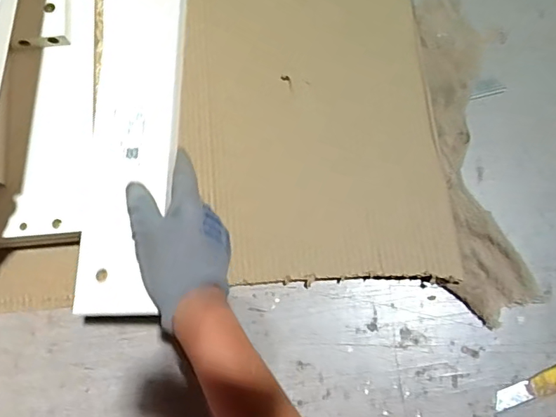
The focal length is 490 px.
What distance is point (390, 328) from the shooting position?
0.493m

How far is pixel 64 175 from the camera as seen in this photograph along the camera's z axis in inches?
18.73

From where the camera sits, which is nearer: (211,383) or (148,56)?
(211,383)

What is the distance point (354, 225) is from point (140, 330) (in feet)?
0.804

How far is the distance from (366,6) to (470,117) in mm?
180

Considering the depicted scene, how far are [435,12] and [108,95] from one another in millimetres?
379

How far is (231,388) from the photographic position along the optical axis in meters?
0.361

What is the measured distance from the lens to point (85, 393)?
491 millimetres

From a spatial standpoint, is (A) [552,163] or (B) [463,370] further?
(A) [552,163]

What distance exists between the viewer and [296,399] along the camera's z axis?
1.571 ft

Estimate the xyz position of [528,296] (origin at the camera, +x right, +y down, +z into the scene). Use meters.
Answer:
(0.259, 0.091, 0.492)

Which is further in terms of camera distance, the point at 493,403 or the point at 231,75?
the point at 231,75

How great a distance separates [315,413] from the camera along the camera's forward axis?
1.556ft

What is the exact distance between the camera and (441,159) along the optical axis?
517mm

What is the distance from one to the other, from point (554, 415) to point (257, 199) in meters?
0.368

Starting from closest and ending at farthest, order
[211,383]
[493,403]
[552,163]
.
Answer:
[211,383], [493,403], [552,163]

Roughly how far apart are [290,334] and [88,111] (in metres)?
0.300

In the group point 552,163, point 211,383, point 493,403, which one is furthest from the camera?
point 552,163

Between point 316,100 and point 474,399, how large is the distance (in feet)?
1.171

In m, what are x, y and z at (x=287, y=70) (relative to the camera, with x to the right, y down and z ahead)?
(0.011, -0.158, 0.557)

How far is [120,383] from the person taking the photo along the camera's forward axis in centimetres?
49.2

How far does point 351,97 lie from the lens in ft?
1.813

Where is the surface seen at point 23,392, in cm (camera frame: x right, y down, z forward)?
(-25.1, 18.1, 49.2)
